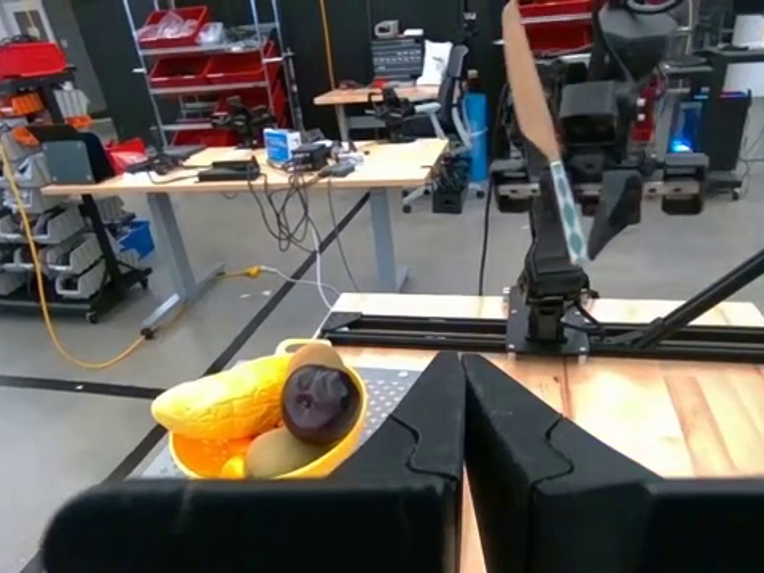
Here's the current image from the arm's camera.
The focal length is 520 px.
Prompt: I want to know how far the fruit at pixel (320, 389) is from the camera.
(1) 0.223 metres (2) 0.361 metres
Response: 2

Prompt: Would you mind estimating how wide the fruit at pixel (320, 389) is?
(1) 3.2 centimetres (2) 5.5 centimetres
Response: 2

